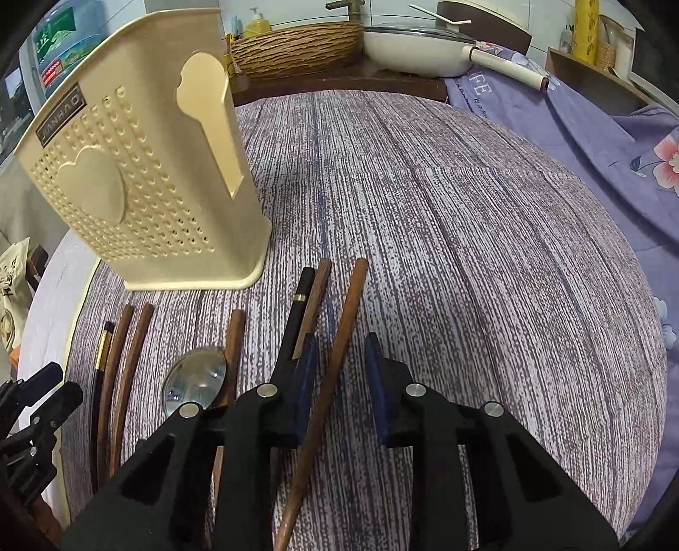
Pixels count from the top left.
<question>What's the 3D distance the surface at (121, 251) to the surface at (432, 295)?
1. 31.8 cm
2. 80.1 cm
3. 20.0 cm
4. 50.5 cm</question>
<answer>3</answer>
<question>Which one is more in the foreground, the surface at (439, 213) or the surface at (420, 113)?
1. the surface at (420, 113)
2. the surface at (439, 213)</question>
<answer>2</answer>
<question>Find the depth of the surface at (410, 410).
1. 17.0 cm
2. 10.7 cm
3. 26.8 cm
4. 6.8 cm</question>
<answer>4</answer>
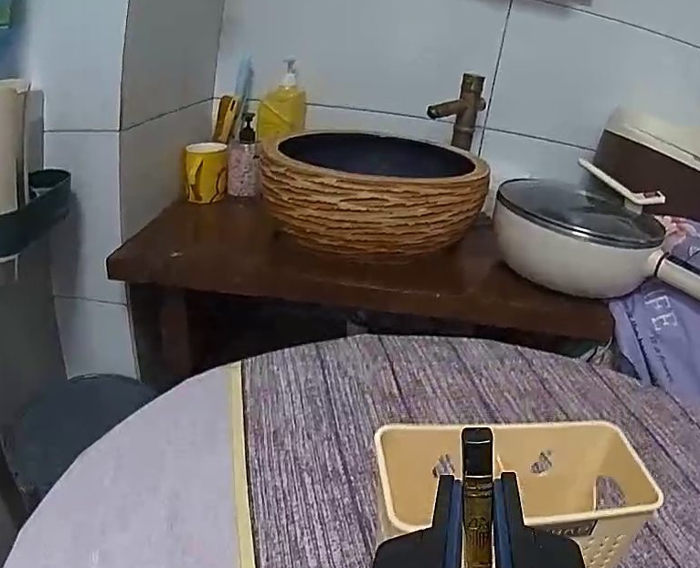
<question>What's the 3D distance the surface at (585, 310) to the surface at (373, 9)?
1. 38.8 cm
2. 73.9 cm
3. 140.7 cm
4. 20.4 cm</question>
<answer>2</answer>
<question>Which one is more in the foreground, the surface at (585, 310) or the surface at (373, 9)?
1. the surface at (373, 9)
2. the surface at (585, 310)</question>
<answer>2</answer>
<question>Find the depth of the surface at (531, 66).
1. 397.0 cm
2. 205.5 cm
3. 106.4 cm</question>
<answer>3</answer>
